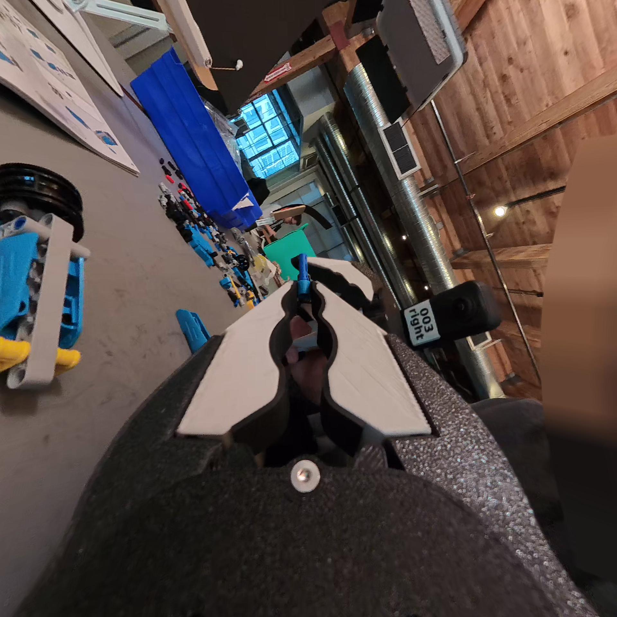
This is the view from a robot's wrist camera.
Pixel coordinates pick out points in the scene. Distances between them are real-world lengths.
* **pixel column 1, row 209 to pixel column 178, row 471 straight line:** 5.0 in
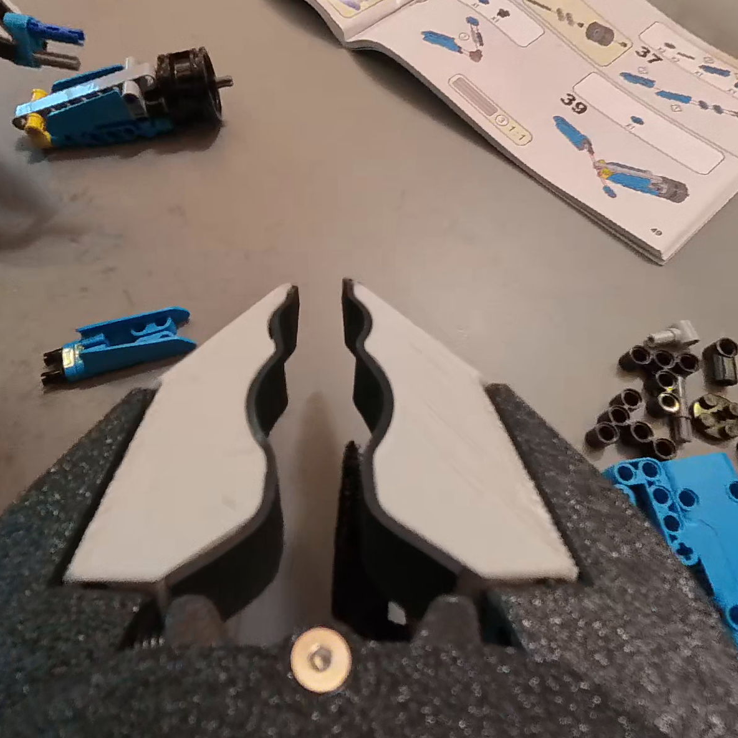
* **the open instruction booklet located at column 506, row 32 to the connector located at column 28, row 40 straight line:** 8.2 in
